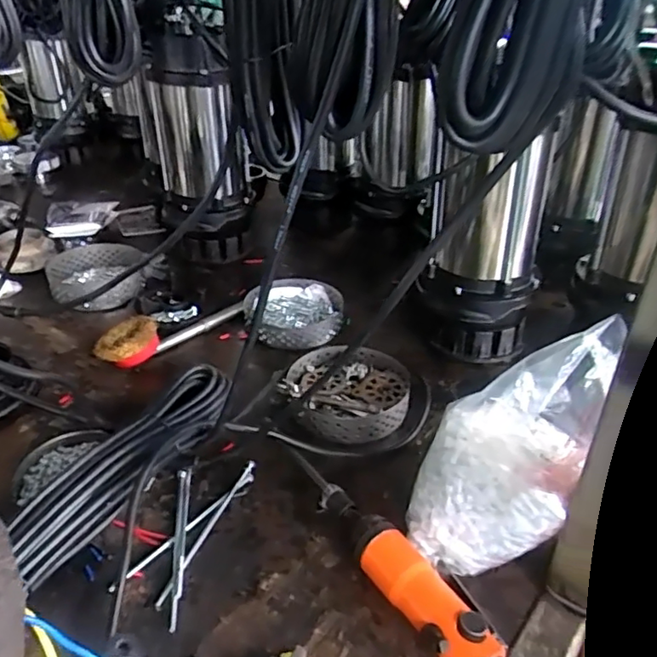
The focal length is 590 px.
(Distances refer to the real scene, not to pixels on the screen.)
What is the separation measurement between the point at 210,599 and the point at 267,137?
353 millimetres

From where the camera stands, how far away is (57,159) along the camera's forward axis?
128.8cm

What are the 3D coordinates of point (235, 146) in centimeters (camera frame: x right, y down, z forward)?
(-14.9, -29.1, 94.7)

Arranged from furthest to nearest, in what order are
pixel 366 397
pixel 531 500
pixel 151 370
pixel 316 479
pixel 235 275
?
pixel 235 275 > pixel 151 370 > pixel 366 397 > pixel 316 479 > pixel 531 500

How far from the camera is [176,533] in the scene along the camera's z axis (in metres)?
0.499

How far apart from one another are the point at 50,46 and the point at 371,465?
3.680 ft

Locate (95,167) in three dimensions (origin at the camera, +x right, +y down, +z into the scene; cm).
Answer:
(-53.0, -36.7, 134.7)

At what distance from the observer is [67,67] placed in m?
1.240

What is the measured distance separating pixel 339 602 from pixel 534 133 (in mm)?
361

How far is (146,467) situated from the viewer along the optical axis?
49.7cm

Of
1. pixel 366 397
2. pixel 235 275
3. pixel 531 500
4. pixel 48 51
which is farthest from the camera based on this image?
pixel 48 51

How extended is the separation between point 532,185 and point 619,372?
331mm

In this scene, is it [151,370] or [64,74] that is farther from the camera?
[64,74]

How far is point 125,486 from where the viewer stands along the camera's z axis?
1.588ft

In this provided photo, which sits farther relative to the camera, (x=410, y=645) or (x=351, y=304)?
(x=351, y=304)

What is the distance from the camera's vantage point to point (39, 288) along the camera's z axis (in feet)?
2.848

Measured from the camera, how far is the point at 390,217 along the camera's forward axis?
957 millimetres

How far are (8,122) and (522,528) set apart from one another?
1.595m

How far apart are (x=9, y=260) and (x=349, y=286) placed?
0.512 meters

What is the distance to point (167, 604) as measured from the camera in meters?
0.445

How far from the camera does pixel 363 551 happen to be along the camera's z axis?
1.528 ft

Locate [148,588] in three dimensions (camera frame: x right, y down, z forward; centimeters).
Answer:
(-14.0, 20.2, 46.0)

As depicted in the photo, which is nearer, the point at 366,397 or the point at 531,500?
the point at 531,500
